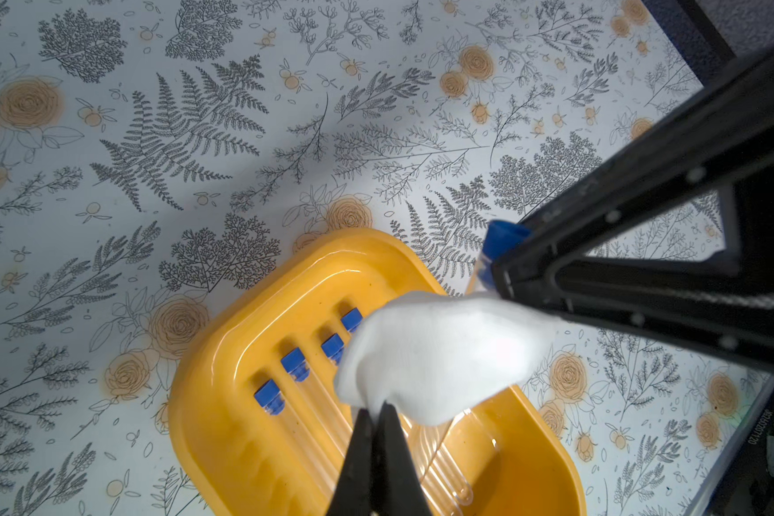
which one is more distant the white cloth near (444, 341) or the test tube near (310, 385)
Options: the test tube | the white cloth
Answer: the test tube
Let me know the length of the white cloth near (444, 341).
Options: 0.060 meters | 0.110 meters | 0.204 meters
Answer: 0.060 meters
